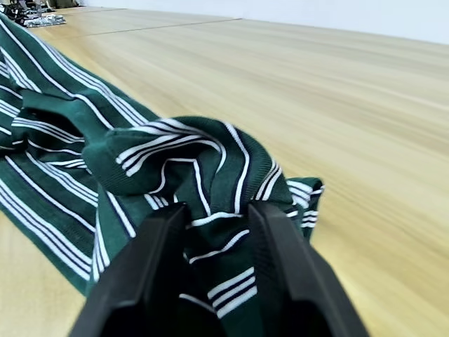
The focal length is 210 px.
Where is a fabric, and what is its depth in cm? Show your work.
Location: (91, 161)
Edge pixels: (77, 288), (158, 118)
Size in the image = √((158 - 77)² + (288 - 118)²) = 188 px
Real size ≈ 9.5 cm
Depth = focal length × real size / size in the image = 210 × 9.5 / 188 = 10.6 cm
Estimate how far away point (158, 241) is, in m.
0.068
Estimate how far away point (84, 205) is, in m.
0.135
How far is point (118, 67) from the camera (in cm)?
38.4
